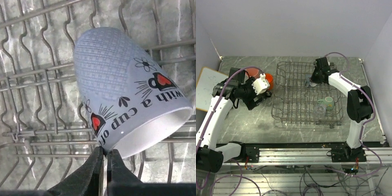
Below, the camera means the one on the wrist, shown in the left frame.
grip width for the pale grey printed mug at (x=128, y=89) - 5.8 cm.
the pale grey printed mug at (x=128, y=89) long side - 10.3 cm.
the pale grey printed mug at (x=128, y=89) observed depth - 13.7 cm.
